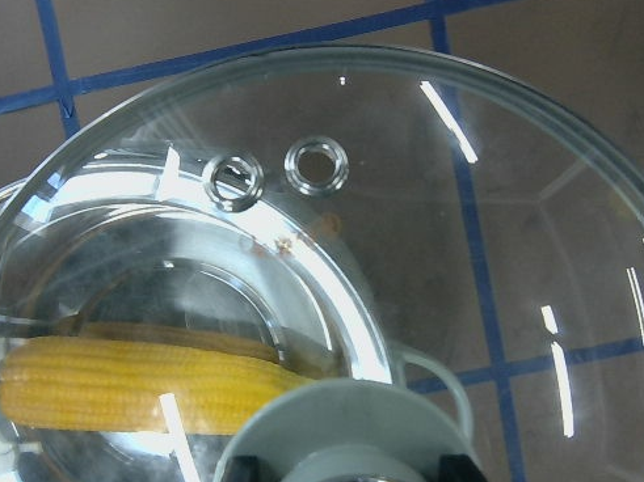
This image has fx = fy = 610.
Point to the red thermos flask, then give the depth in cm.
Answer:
The camera can't see the red thermos flask from here.
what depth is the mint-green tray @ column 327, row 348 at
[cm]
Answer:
No mint-green tray in view, so I can't say.
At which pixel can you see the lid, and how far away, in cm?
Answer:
column 510, row 211, 34.3cm
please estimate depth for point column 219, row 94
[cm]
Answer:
about 18.2cm
